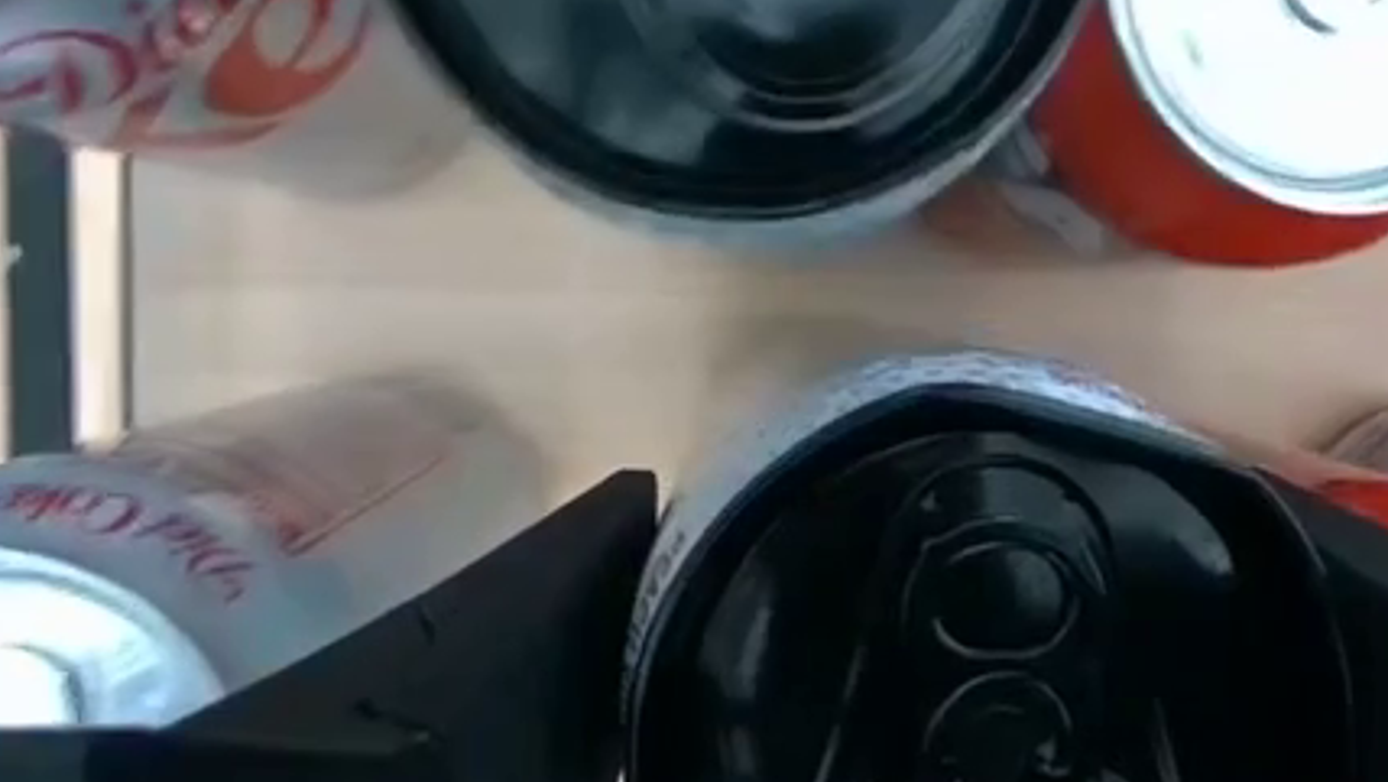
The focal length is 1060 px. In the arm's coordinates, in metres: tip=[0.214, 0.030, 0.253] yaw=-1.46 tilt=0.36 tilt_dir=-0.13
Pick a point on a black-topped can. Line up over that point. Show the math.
Black-topped can: at (938, 663)
Spot straight below the gripper: (952, 507)
Gap right in the image ≈ -0.007 m
Gap up in the image ≈ -0.006 m
Image right, in the arm's axes = (cos(yaw), sin(yaw)) = (cos(-1.46), sin(-1.46)) = (0.111, -0.994)
Image up, in the arm's axes = (-sin(yaw), cos(yaw)) = (0.994, 0.111)
Move = gap right · image right + gap up · image up = -0.007 · (0.111, -0.994) + (-0.006) · (0.994, 0.111) = (-0.007, 0.006) m
Goal = tip + move = (0.214, 0.030) + (-0.007, 0.006) = (0.207, 0.036) m
Length of the move = √((-0.007)² + 0.006²) = 0.009 m
Already lined up (within 0.02 m)? 0.009 < 0.02, so yes
